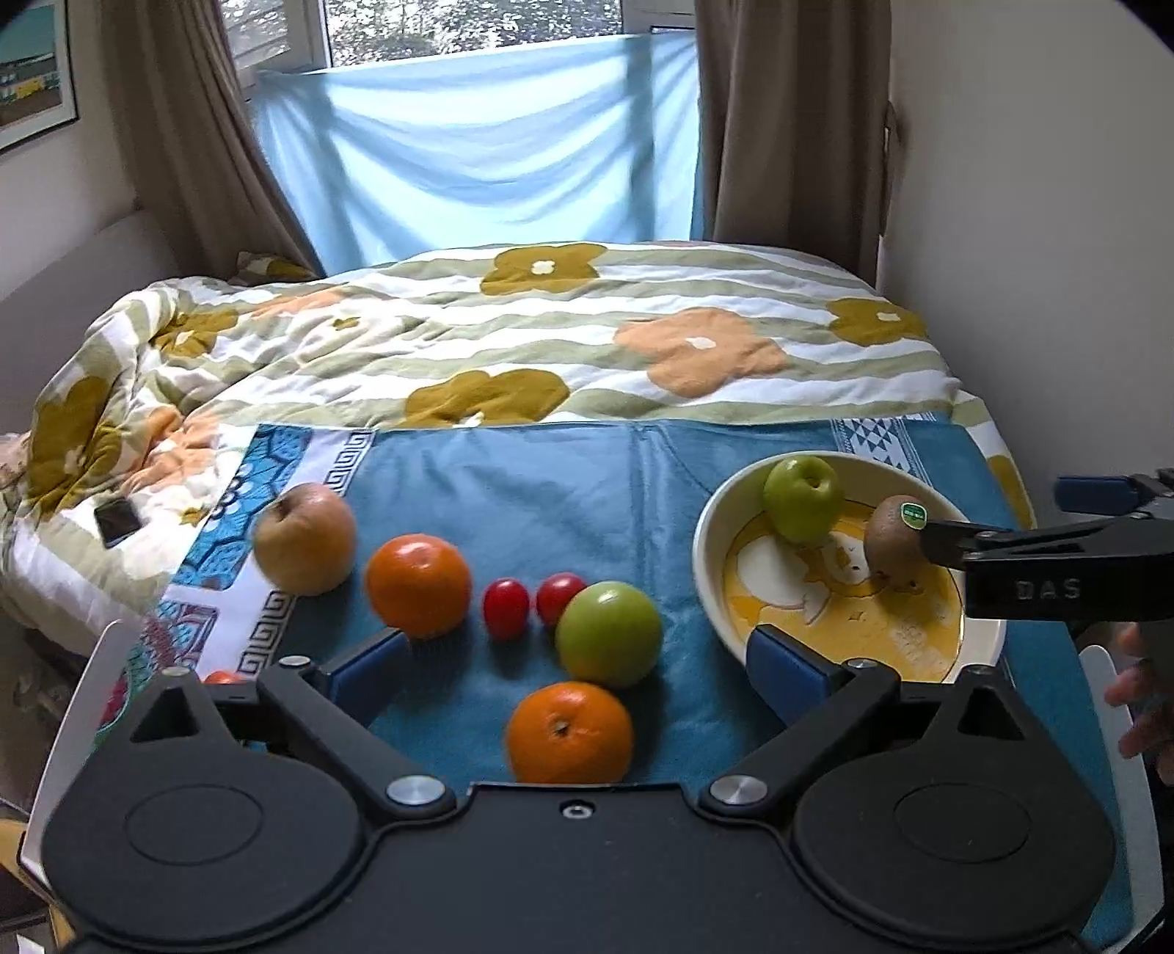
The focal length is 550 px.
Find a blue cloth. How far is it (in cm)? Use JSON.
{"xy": [569, 140], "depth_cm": 131.0}
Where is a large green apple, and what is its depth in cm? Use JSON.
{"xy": [609, 630], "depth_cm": 25.9}
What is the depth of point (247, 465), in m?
0.438
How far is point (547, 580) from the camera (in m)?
0.313
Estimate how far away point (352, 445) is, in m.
0.454
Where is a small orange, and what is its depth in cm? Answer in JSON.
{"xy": [569, 733], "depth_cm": 22.4}
